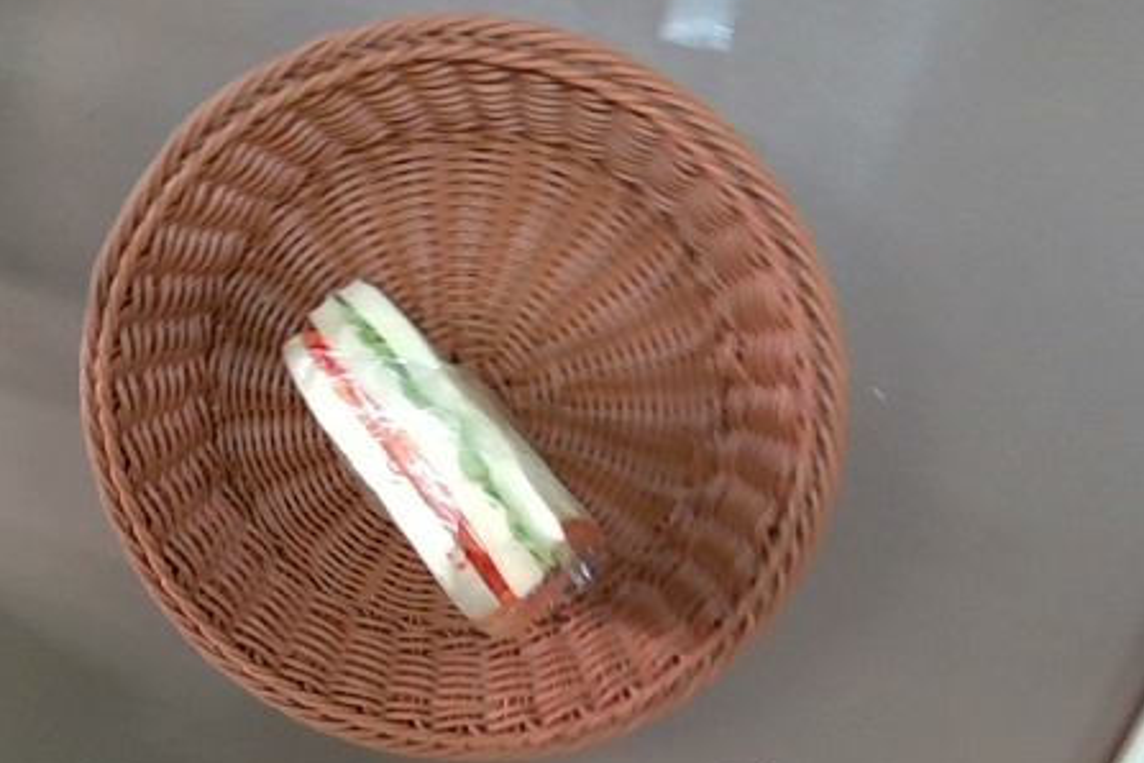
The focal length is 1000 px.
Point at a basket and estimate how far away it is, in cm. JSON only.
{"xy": [694, 285], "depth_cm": 40.9}
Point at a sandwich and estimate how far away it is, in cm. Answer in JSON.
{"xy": [433, 462], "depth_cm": 34.6}
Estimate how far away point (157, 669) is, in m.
0.479
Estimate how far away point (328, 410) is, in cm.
37.6
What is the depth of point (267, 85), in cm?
35.7
